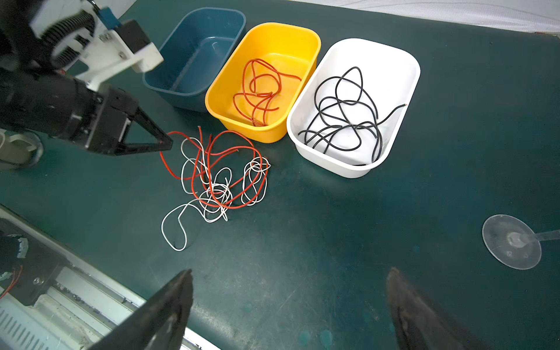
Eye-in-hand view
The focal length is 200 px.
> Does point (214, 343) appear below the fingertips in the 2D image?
Yes.
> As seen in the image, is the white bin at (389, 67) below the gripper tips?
No.
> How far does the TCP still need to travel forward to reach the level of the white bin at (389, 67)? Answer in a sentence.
The along-axis distance from the fingertips to the white bin at (389, 67) works out to 36.9 cm.
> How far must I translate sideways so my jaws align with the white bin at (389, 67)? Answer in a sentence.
The left/right displacement of the white bin at (389, 67) relative to the tool tip is 20.3 cm to the right.
